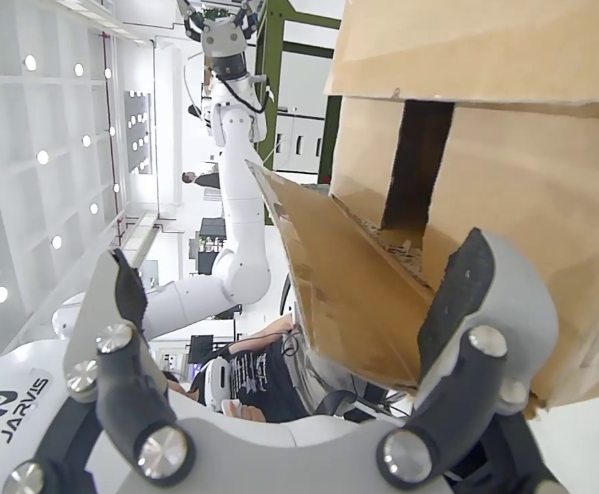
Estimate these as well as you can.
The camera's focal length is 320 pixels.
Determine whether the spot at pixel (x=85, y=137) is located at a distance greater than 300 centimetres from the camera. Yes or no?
yes
